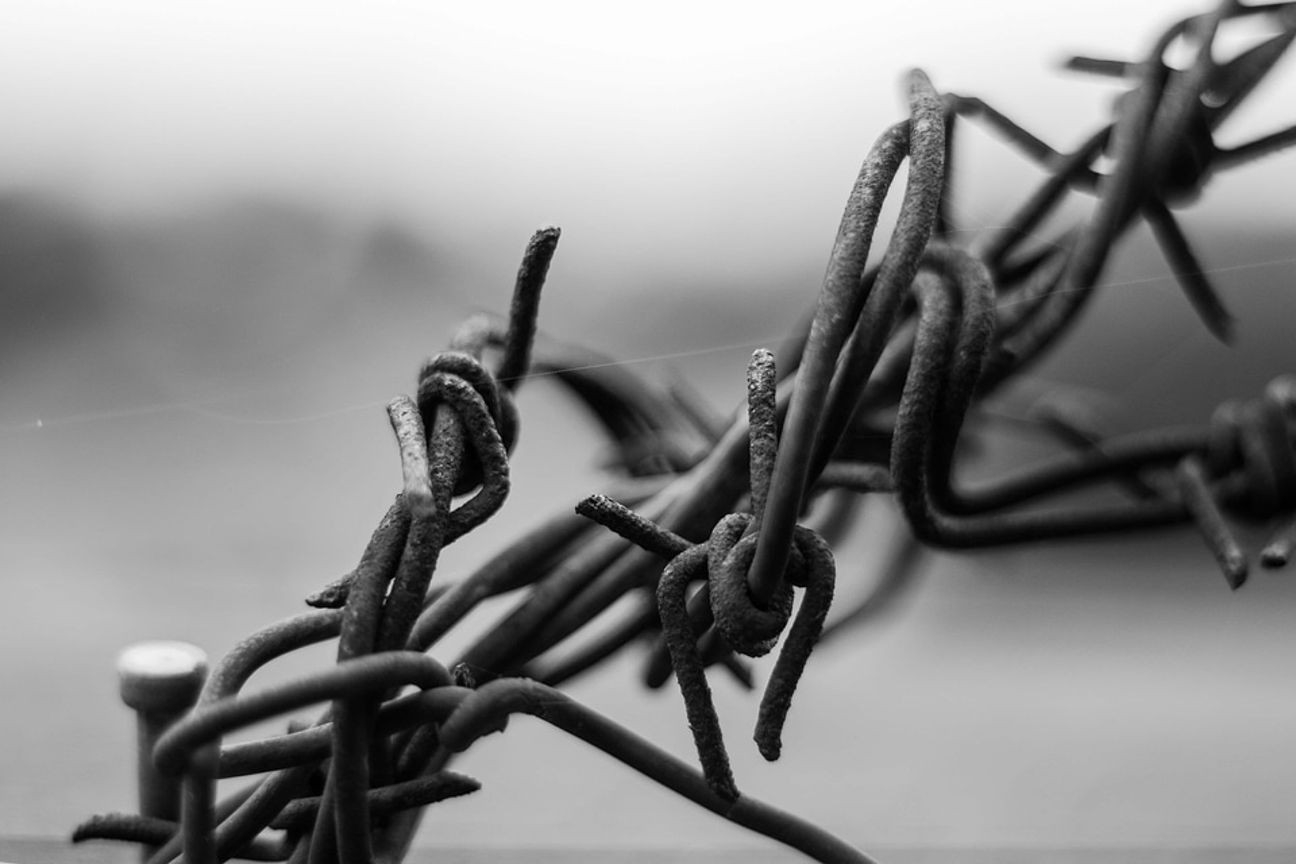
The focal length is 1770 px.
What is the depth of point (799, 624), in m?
0.154
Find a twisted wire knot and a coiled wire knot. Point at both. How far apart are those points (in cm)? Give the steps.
Twisted wire knot: pixel (454, 392), depth ~ 16.0 cm
Coiled wire knot: pixel (735, 593), depth ~ 15.4 cm
Gap in the image plane ~ 3.1 cm
Depth gap = 16.0 - 15.4 = 0.6 cm
Distance = sqrt(gap in the image plane**2 + depth gap**2) = sqrt(3.1**2 + 0.6**2) = 3.2 cm
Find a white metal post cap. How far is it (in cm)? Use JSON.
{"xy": [161, 675], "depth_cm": 19.3}
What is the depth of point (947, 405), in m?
0.167
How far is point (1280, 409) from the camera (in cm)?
19.1
